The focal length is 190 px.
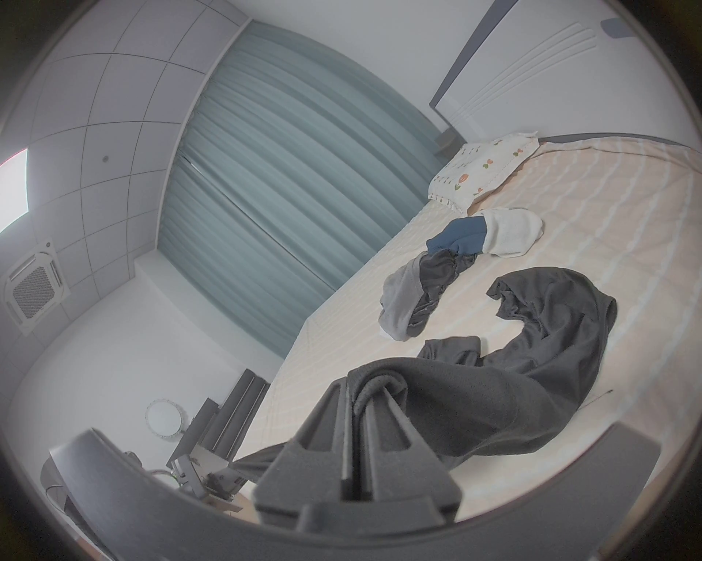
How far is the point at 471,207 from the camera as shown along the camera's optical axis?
1.919 feet

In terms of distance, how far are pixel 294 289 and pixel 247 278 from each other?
2.073 feet

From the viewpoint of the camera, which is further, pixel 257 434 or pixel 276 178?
pixel 276 178

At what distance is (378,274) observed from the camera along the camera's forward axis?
102.8 cm

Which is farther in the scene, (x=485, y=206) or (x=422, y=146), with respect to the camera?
(x=422, y=146)

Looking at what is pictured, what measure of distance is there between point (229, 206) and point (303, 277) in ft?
3.67

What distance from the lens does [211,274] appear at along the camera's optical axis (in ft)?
7.31

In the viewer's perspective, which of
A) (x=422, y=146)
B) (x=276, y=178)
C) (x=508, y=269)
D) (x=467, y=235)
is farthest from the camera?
(x=276, y=178)

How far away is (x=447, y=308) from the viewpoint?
16.99 inches

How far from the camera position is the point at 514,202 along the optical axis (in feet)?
1.39

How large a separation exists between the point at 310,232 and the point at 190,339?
2350mm

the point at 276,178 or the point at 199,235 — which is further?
the point at 199,235

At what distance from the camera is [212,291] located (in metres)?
2.38

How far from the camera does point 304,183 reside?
1528 millimetres

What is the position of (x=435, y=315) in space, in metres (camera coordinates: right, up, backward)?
(0.216, -0.087, -0.452)

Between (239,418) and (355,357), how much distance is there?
2393 millimetres

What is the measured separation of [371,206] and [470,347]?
148.0cm

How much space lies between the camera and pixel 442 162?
50.47 inches

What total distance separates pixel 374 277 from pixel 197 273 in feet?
8.70

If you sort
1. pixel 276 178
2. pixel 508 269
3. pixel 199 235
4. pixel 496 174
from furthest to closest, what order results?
pixel 199 235, pixel 276 178, pixel 496 174, pixel 508 269

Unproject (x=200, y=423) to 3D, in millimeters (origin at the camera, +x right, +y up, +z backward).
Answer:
(-1748, -1656, -1507)

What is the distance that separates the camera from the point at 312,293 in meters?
2.06

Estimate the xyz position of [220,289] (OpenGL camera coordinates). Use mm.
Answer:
(-1812, -113, -2320)
